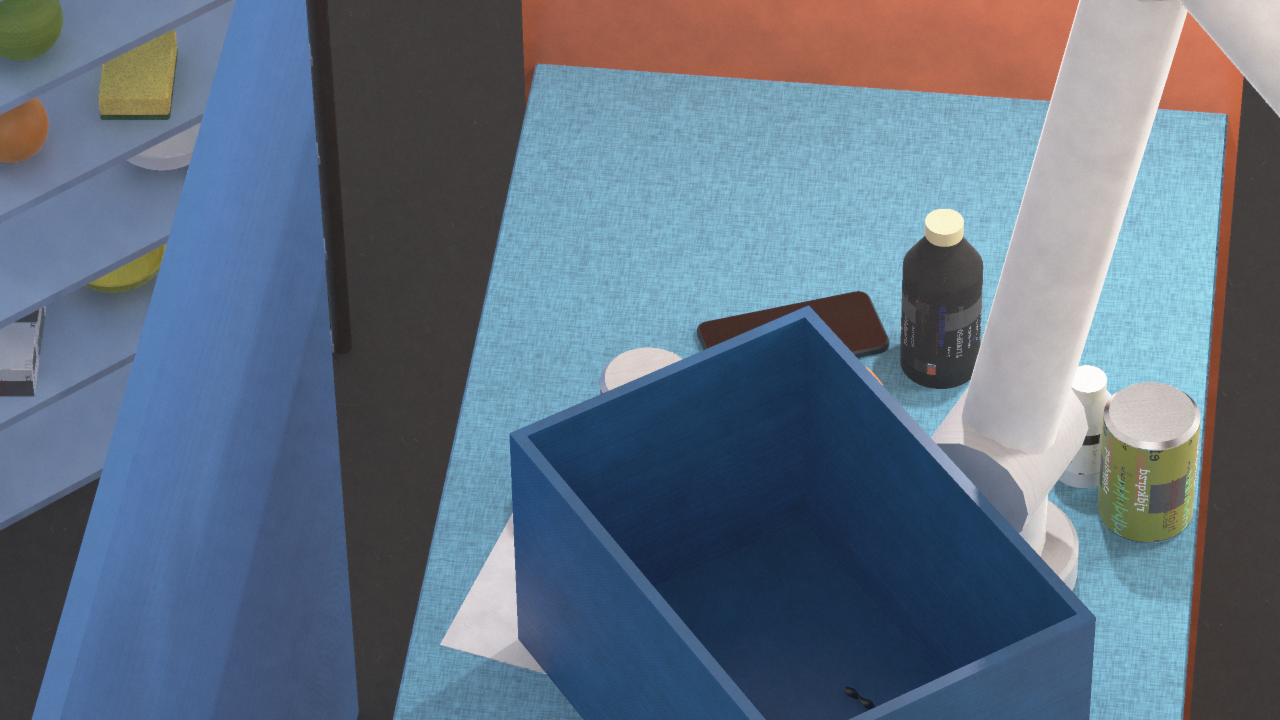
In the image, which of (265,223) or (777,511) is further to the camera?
(265,223)

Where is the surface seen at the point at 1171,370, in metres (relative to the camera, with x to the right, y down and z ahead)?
(0.426, 0.008, 4.296)

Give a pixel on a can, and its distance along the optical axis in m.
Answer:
(1148, 462), 4.090 m

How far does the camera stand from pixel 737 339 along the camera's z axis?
13.149ft

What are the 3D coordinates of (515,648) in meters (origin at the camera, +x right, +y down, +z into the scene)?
(-0.095, 0.220, 4.084)

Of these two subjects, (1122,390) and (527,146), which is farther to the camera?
(527,146)

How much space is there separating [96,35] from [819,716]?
1.408 meters

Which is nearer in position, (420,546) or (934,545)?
(934,545)

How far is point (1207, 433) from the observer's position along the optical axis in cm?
478.0

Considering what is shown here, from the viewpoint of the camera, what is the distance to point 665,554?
4109mm

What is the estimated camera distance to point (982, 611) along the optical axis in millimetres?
3941

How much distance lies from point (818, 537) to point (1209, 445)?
73.3 cm

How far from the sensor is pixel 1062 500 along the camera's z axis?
4192 mm

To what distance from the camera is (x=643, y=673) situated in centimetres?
388.1

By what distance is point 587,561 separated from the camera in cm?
389.6

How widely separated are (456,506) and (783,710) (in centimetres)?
33.6

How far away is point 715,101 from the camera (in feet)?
14.899

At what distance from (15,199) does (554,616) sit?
4.331 feet
